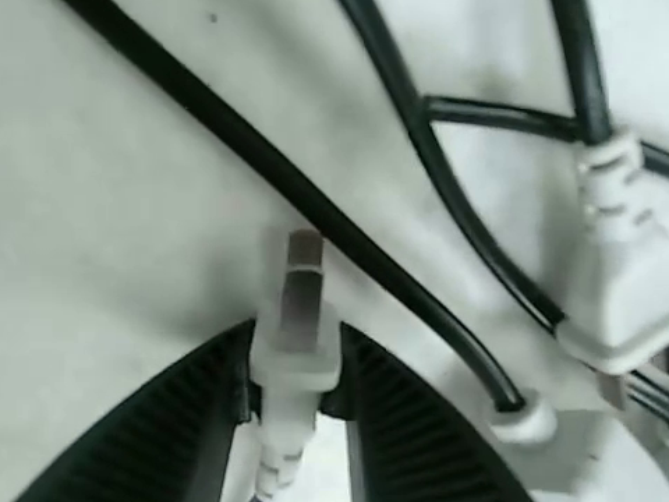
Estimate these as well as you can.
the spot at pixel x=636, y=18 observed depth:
0.126 meters
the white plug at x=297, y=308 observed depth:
0.112 meters
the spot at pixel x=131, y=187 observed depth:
0.125 meters
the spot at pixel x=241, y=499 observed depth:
0.154 meters
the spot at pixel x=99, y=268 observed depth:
0.130 meters
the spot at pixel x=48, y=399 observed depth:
0.138 meters
